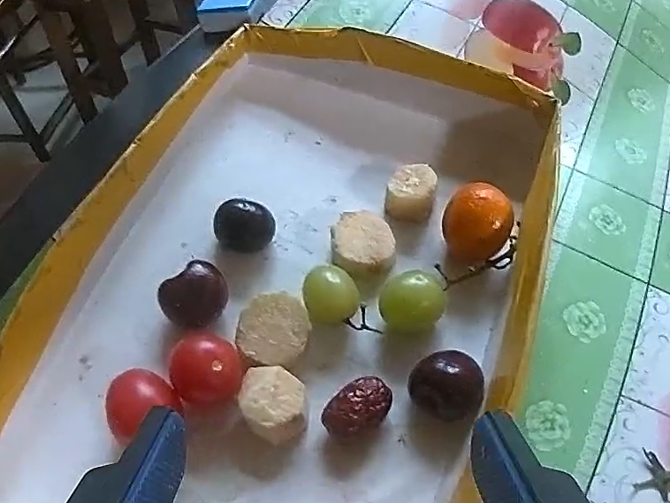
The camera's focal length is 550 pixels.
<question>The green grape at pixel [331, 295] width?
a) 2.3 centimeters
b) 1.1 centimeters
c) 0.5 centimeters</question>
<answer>a</answer>
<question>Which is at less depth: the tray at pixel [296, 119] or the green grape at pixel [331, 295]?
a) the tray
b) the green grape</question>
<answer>b</answer>
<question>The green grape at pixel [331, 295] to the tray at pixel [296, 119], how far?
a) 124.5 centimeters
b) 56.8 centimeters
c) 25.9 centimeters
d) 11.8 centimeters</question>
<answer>d</answer>
